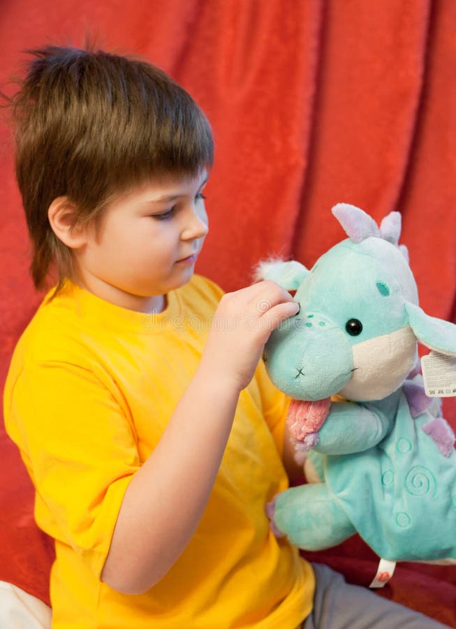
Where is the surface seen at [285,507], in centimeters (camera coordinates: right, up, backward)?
(7, -22, -78)

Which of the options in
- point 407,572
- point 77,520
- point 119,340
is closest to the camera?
point 77,520

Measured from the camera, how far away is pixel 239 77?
1.19 metres

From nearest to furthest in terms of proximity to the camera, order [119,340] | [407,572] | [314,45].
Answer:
[119,340], [407,572], [314,45]

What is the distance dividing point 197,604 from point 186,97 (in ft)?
1.92

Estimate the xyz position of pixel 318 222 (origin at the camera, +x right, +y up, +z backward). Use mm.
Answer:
(161, 163, -1193)

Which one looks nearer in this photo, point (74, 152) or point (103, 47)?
point (74, 152)

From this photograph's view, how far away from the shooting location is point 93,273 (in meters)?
0.81

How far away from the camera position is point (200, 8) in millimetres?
1187

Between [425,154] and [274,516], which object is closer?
[274,516]

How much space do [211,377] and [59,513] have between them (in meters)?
0.21

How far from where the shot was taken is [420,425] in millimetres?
726

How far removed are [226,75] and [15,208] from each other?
437 mm

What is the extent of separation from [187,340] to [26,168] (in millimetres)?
284

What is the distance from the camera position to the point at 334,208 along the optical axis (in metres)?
0.66

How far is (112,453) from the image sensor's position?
27.1 inches

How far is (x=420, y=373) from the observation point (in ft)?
2.52

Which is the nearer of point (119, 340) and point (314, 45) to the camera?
point (119, 340)

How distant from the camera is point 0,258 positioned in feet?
3.71

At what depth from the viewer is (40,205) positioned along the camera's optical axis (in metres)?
0.80

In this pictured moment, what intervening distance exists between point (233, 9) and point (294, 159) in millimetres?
290

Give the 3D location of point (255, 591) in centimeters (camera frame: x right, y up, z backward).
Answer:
(3, -32, -77)

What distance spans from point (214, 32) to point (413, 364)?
0.79 meters
